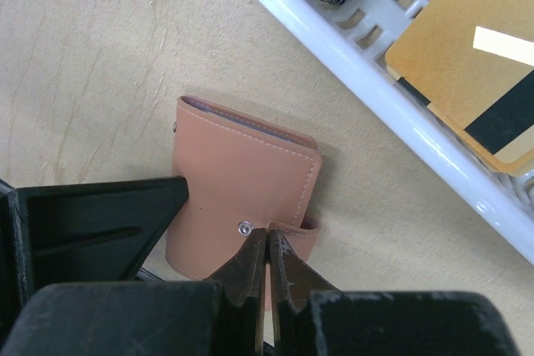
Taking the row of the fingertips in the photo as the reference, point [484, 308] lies below it.
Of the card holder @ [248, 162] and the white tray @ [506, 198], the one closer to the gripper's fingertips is the card holder.
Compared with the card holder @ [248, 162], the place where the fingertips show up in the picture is lower.
